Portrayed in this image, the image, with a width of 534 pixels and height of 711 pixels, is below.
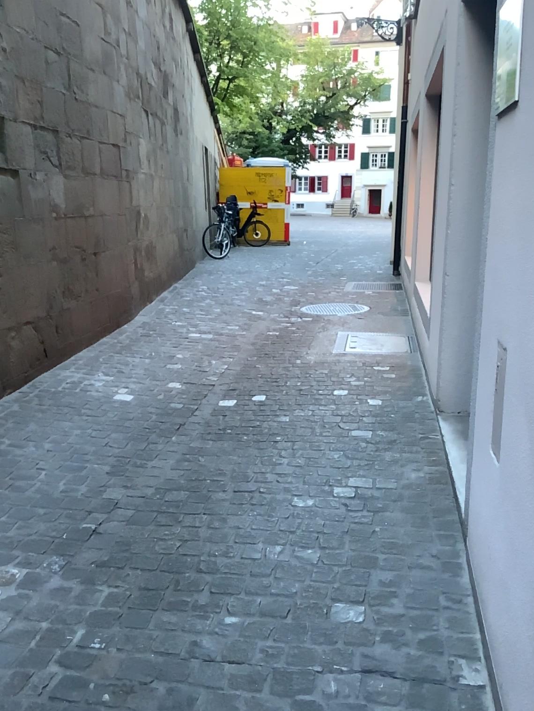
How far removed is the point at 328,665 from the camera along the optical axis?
2.02 metres

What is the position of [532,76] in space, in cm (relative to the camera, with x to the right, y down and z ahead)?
(57, -60, 161)

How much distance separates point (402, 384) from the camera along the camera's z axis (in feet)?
15.1

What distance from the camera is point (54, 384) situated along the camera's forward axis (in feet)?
15.2

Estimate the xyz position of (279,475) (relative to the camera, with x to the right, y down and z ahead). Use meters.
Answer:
(0.05, 0.53, 3.31)

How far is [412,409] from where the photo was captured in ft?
13.6

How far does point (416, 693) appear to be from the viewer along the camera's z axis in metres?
1.90

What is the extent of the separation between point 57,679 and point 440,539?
1.38 meters

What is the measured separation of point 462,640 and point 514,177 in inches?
49.4

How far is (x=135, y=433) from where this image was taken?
3.85 metres

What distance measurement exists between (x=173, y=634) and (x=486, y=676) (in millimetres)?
861

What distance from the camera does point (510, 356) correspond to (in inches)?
68.8

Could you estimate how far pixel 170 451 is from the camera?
3.62 m

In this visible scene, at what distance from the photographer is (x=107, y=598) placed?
236cm

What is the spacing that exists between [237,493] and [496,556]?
1437mm

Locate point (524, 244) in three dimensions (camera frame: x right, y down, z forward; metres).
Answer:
(0.59, -0.25, 1.72)

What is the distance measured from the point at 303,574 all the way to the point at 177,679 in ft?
2.08

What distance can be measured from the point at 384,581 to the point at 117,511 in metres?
1.12
